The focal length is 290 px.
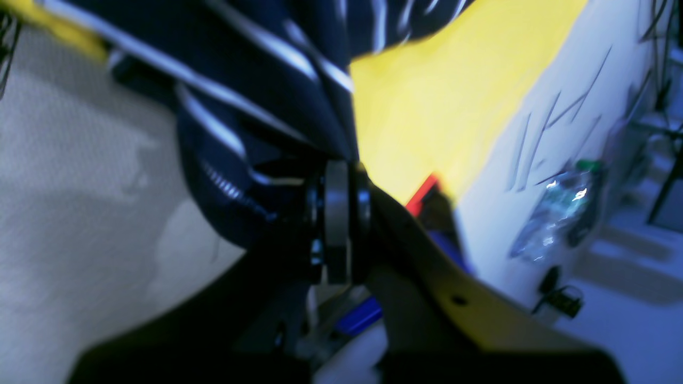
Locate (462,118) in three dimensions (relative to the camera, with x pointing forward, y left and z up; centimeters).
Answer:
(27.9, -11.5, 7.1)

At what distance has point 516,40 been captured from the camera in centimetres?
27.5

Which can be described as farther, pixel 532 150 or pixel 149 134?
pixel 532 150

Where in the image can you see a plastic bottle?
(555, 214)

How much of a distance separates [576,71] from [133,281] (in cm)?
54.1

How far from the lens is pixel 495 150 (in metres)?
0.355

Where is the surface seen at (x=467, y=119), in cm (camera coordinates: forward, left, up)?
(28.5, -12.2, 7.1)

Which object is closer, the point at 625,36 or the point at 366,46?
the point at 366,46

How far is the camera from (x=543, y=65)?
0.334 metres

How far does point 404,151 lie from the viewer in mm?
247

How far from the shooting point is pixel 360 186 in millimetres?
96

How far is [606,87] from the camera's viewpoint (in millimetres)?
511

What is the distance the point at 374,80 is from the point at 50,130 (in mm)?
167

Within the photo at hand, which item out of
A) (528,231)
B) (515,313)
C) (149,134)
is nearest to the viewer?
(515,313)

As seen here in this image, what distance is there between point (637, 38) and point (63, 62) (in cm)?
77.4

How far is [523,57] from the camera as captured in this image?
0.297 m

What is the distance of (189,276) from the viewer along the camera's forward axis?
177mm

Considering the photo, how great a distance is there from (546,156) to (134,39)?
55.5 centimetres
